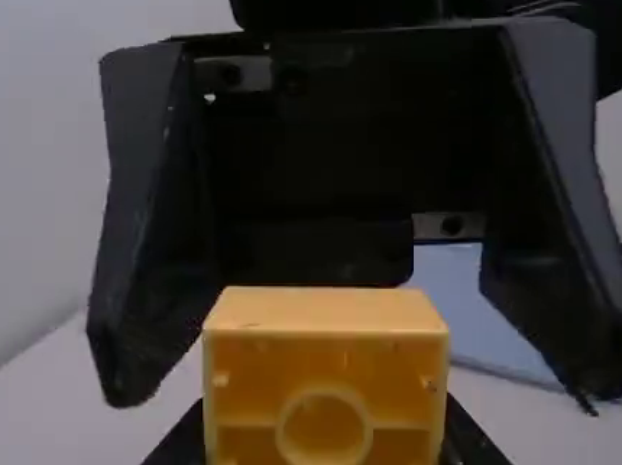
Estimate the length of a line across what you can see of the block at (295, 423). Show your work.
True span ~ 3.2 cm
Endpoints: (204, 423), (444, 423)
Apparent span = 444 - 204 = 240 px
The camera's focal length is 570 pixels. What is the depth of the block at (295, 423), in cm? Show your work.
Distance = focal length * true span / apparent span = 570 * 3.2 / 240 = 7.6 cm
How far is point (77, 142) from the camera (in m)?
0.581
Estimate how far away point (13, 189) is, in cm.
51.3
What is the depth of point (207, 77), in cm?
13.9
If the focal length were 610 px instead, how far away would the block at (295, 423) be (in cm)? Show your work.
Distance = focal length * true span / apparent span = 610 * 3.2 / 240 = 8.1 cm
